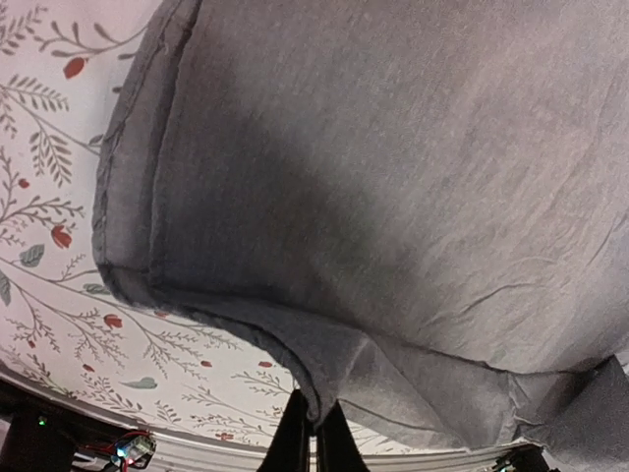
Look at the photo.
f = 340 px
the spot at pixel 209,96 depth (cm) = 12
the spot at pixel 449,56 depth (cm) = 12
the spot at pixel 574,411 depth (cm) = 26
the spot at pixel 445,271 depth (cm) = 18
